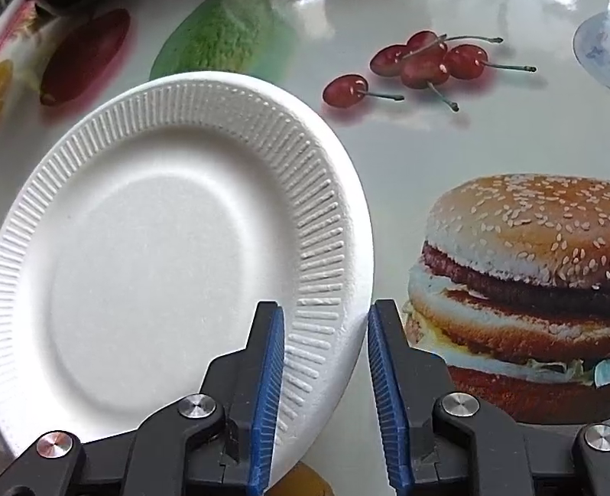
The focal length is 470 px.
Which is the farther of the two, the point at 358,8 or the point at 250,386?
the point at 358,8

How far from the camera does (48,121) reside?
264 mm

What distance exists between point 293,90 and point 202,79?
42 mm

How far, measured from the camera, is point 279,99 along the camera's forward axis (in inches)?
6.32

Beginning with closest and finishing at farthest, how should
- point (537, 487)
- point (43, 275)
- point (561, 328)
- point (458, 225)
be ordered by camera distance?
point (537, 487) → point (561, 328) → point (458, 225) → point (43, 275)

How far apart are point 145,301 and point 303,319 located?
6.4 centimetres

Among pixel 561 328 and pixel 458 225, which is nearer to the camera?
pixel 561 328

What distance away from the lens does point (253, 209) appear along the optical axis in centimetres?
16.1

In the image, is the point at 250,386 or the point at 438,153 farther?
the point at 438,153

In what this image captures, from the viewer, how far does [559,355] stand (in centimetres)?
12.8

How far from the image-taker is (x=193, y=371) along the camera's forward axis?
150 millimetres

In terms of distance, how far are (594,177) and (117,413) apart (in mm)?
187

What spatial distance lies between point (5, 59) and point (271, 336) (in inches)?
14.90

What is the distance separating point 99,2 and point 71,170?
0.611 ft

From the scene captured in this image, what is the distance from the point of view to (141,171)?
18.5 cm

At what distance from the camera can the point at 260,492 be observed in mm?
74

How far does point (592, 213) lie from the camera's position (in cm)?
13.7

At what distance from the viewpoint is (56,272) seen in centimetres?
18.5

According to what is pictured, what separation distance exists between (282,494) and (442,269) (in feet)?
0.31

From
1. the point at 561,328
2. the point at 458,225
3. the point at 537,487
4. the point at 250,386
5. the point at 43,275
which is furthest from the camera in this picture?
the point at 43,275

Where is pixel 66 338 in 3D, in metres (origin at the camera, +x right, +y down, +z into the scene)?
(-0.096, 0.039, 0.172)

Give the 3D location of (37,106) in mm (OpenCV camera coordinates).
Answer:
(-185, -92, 276)

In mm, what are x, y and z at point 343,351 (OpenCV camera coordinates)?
(10, 28, 125)
